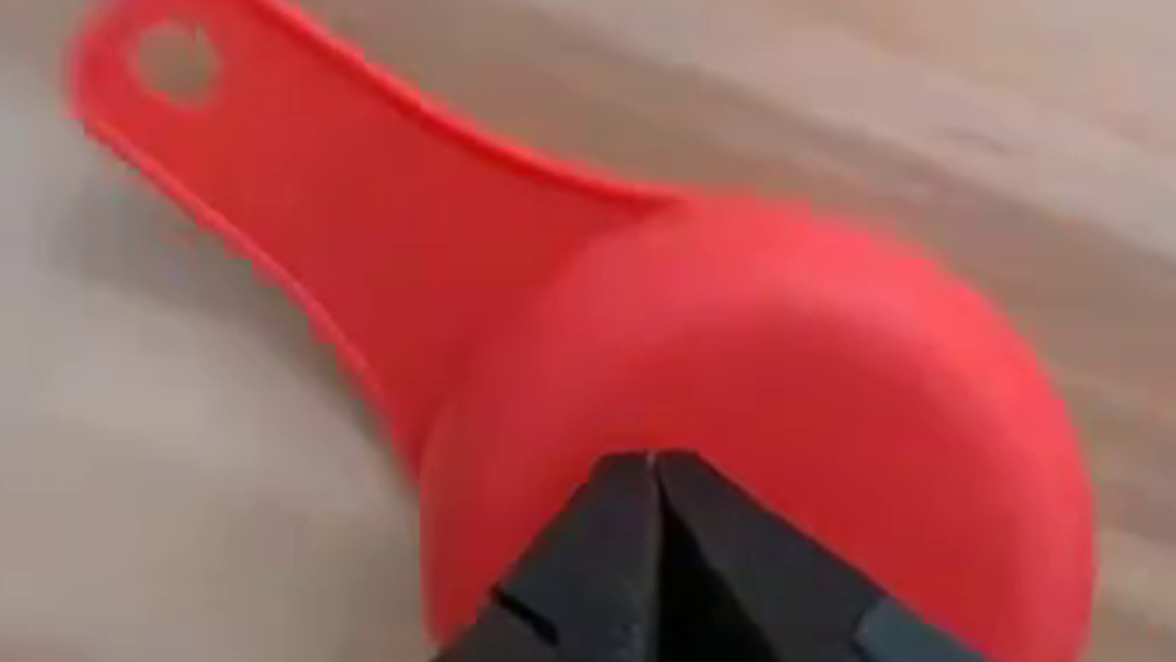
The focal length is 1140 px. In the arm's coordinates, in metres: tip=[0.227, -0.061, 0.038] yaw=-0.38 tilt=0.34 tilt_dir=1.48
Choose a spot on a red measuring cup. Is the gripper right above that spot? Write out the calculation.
Red measuring cup: at (817, 429)
Spot straight below the gripper: (664, 428)
Error right in the picture ≈ 0.018 m
Error up in the picture ≈ 0.004 m
Picture right, in the arm's axes = (cos(yaw), sin(yaw)) = (cos(-0.38), sin(-0.38)) = (0.929, -0.371)
Picture up, in the arm's axes = (-sin(yaw), cos(yaw)) = (0.371, 0.929)
Move = error right × picture right + error up × picture up = 0.018 × (0.929, -0.371) + 0.004 × (0.371, 0.929) = (0.018, -0.003) m
Goal = tip + move = (0.227, -0.061) + (0.018, -0.003) = (0.245, -0.064) m
Length of the move = √(0.018² + (-0.003)²) = 0.018 m
Lined up (within 0.02 m)? 0.018 < 0.02, so yes
